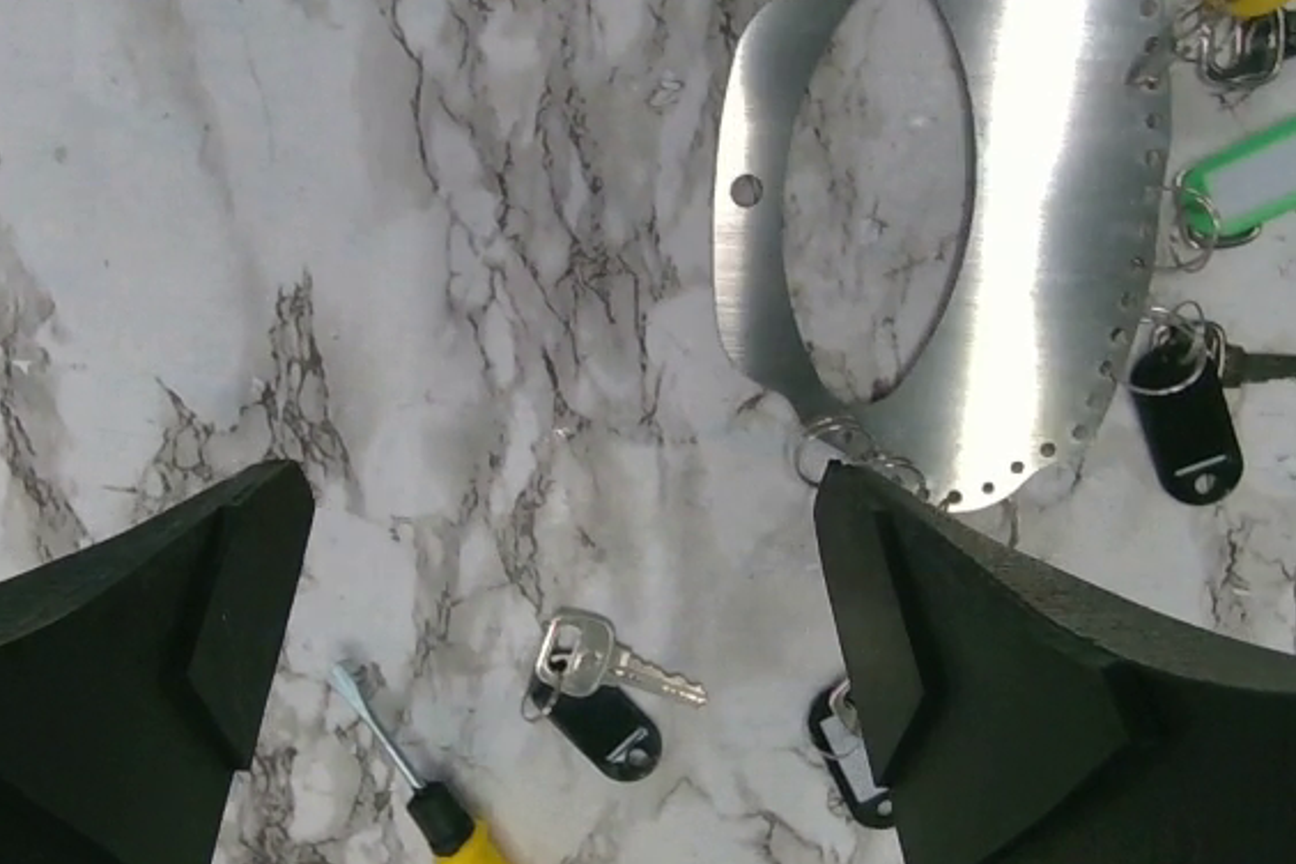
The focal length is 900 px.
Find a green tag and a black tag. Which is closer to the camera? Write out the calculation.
Green tag: at (1255, 175), depth ~ 24.1 cm
Black tag: at (600, 692), depth ~ 27.5 cm
Comparison: 24.1 < 27.5
Closer: green tag
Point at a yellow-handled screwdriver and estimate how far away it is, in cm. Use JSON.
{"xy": [463, 842], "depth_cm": 27.5}
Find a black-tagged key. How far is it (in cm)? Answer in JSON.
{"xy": [1186, 428], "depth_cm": 25.1}
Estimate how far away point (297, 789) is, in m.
0.292
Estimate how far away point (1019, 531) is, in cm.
26.2
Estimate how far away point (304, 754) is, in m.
0.290
